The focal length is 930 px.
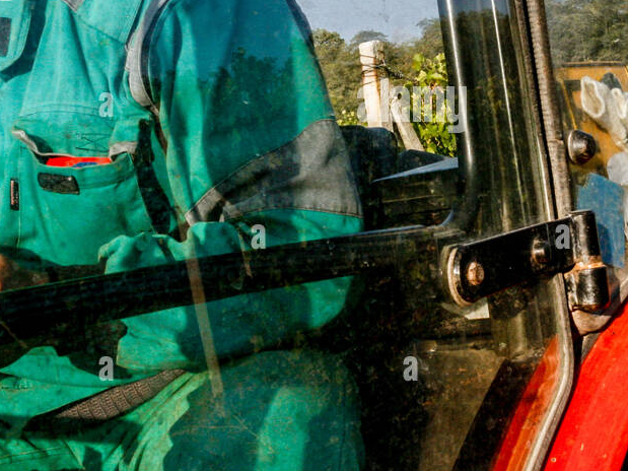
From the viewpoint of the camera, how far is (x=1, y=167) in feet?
3.76

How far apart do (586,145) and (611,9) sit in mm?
381

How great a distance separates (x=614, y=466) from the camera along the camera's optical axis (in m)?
1.28

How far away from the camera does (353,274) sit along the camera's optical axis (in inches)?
46.1

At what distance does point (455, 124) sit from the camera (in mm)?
1313

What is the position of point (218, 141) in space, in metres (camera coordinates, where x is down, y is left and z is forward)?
(-0.11, 0.11, 1.14)

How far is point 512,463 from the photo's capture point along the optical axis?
1302 millimetres

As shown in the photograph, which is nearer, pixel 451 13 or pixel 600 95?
pixel 451 13

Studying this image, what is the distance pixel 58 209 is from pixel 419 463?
548 mm

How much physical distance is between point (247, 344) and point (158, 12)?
0.41 m

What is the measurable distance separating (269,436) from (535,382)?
461 mm

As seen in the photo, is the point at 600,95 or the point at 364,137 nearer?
the point at 364,137

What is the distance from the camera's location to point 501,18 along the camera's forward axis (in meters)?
1.38

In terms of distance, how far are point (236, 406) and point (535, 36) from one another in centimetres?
72

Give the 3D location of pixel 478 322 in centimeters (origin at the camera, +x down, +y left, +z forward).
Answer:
(12, -23, 132)

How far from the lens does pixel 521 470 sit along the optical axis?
4.24 feet

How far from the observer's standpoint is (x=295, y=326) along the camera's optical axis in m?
1.14

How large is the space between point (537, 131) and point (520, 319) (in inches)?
11.2

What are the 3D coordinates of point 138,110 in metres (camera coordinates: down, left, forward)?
(-0.15, 0.21, 1.14)

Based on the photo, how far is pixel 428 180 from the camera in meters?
1.31

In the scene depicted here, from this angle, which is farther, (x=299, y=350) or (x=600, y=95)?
(x=600, y=95)
